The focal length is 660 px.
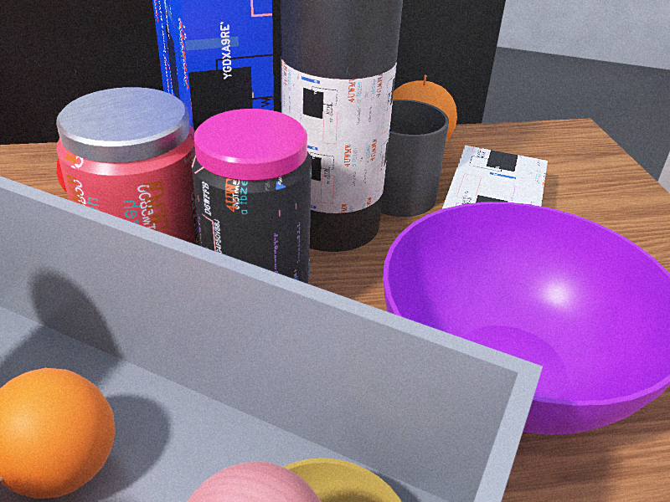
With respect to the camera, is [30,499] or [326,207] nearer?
[30,499]

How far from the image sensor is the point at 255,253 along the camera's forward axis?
0.418 m

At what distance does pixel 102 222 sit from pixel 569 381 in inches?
12.63

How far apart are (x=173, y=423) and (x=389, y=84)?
28.5 centimetres

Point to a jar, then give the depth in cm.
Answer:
(255, 189), 39.1 cm

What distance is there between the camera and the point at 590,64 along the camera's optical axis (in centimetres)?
257.6

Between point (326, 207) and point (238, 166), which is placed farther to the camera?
point (326, 207)

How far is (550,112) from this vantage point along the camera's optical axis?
87.40 inches

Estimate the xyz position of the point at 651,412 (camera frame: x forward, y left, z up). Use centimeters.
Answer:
(44.0, -21.1, -10.7)

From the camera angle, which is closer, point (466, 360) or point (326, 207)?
point (466, 360)

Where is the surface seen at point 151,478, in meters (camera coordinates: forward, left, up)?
(0.382, 0.106, -0.131)

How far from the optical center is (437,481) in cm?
37.2

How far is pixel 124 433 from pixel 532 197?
38.9cm

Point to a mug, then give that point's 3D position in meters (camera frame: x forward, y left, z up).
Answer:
(414, 158), at (0.572, -0.069, 0.080)

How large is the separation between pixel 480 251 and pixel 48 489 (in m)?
0.330

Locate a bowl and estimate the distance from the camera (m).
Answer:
(542, 304), 0.499 m

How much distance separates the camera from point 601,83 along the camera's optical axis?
243.7 centimetres

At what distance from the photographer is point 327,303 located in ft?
1.094

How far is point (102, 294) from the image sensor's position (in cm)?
41.9

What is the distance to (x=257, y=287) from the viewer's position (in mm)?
349
